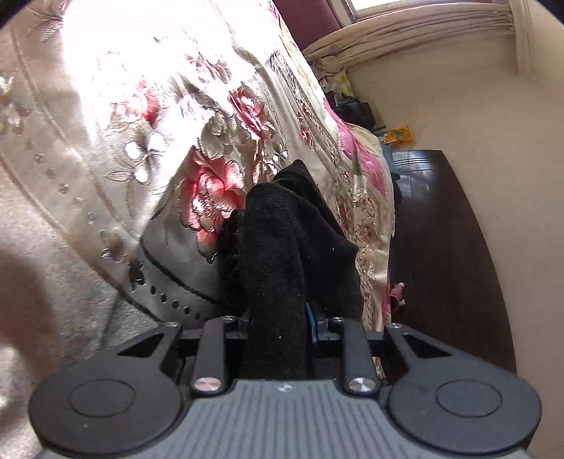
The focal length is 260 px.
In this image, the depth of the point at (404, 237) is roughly 45.7 inches.
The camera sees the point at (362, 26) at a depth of 53.9 inches.
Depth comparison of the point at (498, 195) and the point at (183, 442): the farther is the point at (498, 195).
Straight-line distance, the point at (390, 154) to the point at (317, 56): 40.3 inches.
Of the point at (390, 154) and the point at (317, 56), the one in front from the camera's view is the point at (390, 154).
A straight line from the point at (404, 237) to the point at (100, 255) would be 49.2 inches long.
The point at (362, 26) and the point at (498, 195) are 59.2 inches apart.
